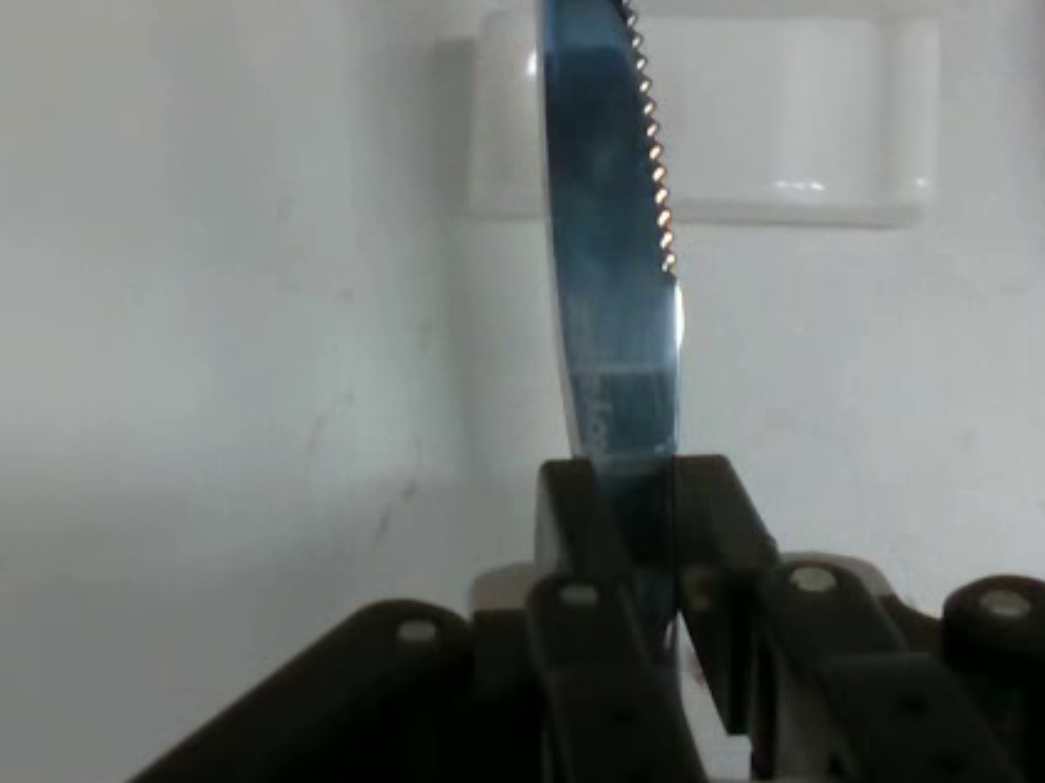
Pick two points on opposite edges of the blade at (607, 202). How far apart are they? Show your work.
Physical size ≈ 1.5 cm
Edge pixels: (550, 207), (668, 197)
Size in the image = √((668 − 550)² + (207 − 197)²) = 118 px
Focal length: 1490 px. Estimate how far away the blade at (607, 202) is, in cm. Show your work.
Depth = focal length × physical size ÷ size in the image = 1490 × 1.5 ÷ 118 = 18.9 cm
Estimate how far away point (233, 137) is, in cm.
26.8
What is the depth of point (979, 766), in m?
0.108
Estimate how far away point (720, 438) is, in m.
0.252
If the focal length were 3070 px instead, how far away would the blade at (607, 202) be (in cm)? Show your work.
Depth = focal length × physical size ÷ size in the image = 3070 × 1.5 ÷ 118 = 39.0 cm
